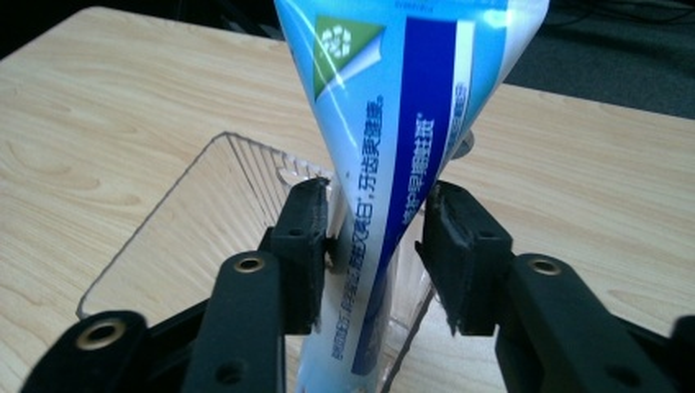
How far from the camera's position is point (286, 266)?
74mm

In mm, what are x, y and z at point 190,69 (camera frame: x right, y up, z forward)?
(-173, 141, 393)

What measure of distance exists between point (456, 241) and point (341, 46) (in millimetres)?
46

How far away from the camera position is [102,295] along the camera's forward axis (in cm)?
13.1

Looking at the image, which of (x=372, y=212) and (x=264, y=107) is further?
(x=264, y=107)

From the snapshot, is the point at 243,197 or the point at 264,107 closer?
the point at 243,197

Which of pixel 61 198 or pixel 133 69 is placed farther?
pixel 133 69

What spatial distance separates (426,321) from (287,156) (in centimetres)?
13.5

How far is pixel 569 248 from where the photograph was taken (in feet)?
0.753

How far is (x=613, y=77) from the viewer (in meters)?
1.203

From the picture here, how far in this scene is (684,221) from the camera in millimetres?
231

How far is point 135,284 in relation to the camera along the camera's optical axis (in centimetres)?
14.1

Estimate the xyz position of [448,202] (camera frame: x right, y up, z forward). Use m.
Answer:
(0.025, -0.001, 0.087)

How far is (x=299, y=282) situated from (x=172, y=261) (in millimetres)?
105

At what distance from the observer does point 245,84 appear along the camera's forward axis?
1.205 feet

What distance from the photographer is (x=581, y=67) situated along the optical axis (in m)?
1.246

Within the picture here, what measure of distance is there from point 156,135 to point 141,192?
0.068 meters
